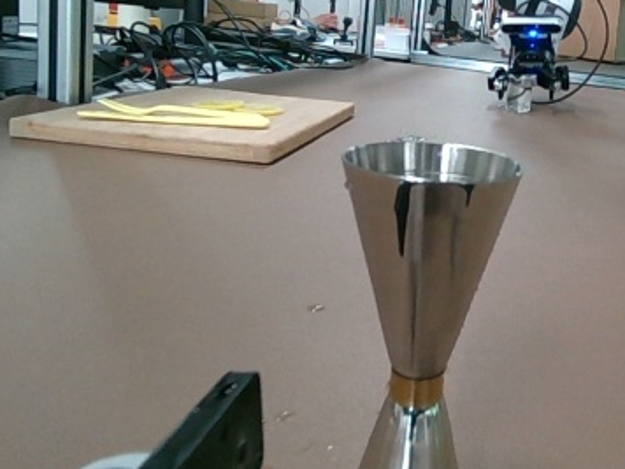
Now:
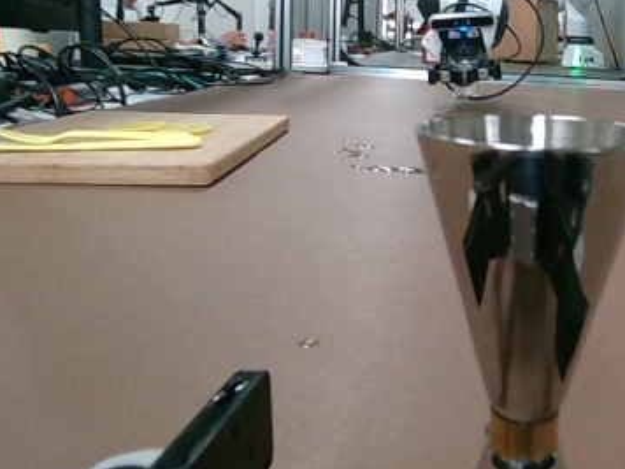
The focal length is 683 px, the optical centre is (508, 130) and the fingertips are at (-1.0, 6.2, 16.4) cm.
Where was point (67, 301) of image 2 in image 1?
[135, 253]
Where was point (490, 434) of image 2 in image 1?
[390, 386]
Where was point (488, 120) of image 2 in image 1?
[407, 148]
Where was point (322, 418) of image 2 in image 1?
[309, 368]
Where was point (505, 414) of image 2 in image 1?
[401, 372]
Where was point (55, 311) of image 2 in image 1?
[124, 261]
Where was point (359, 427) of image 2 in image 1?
[336, 378]
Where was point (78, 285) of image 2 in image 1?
[145, 241]
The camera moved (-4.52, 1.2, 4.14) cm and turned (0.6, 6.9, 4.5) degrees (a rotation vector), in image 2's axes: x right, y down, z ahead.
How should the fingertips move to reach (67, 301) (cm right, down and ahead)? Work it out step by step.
Match in image 1: (135, 253)
Lens distortion: small
Without the rotation = (135, 253) rotated by (-0.6, -6.9, -4.5) degrees = (32, 305)
Parallax in x = 32 - 67 = -35 px
Pixels from centre = 32 - 508 = -476 px
Depth = (focal length × move right - pixels from centre × move ahead) / parallax = (683 × (-4.52) - (-476) × 4.14) / (-35) = (-3087.16 - (-1970.64)) / (-35) = -1116.52 / (-35) = 31.9 cm
Right of the camera ≈ -20.8 cm
Down from the camera ≈ 8.1 cm
From the fingertips = (right, down, depth) - fingertips = (-20.8, 8.1, 31.9) - (-1.0, 6.2, 16.4) = (-19.8, 1.9, 15.5) cm
Between the fingers? no
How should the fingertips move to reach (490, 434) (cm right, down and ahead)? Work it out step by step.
Match in image 1: (390, 386)
Lens distortion: small
Without the rotation = (390, 386) rotated by (-0.6, -6.9, -4.5) degrees = (324, 413)
Parallax in x = 324 - 490 = -166 px
Pixels from centre = 324 - 508 = -184 px
Depth = (focal length × move right - pixels from centre × move ahead) / parallax = (683 × (-4.52) - (-184) × 4.14) / (-166) = (-3087.16 - (-761.76)) / (-166) = -2325.4 / (-166) = 14.0 cm
Right of the camera = (x - centre x) × depth / focal length = (490 - 508) × 14.0 / 683 = -0.4 cm
Down from the camera = (y - centre y) × depth / focal length = (434 - 130) × 14.0 / 683 = 6.2 cm
From the fingertips = (right, down, depth) - fingertips = (-0.4, 6.2, 14.0) - (-1.0, 6.2, 16.4) = (0.6, 0.0, -2.4) cm
Between the fingers? yes
